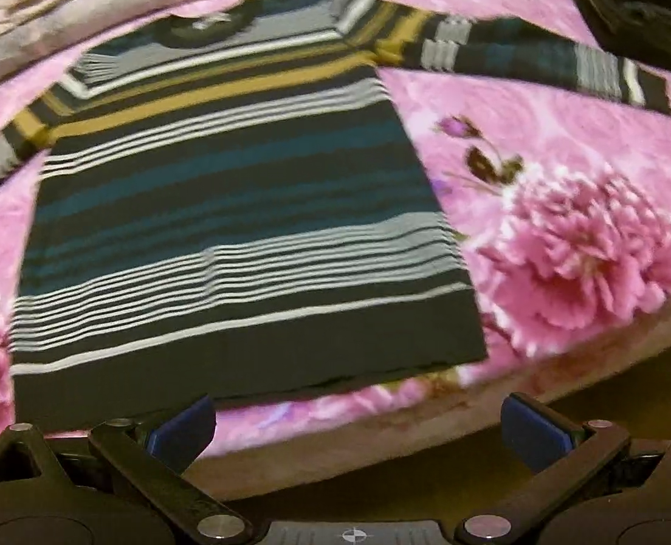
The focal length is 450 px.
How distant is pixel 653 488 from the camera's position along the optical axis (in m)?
0.052

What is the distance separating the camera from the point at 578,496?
0.194 feet

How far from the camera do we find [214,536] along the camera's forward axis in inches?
2.01

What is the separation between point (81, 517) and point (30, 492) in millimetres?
12

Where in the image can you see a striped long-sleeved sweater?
[245,207]

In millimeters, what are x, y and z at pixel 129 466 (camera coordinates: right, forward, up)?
(-37, 69, -34)

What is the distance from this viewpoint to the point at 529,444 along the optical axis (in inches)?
4.03

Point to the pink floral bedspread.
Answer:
(567, 140)

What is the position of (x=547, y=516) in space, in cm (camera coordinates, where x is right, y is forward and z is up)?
(3.1, 5.4, -3.5)

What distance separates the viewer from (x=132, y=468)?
68mm

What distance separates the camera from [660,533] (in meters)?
0.042

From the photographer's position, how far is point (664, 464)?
0.060 m

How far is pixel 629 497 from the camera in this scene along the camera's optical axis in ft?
0.169

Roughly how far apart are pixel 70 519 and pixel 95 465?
0.027 metres
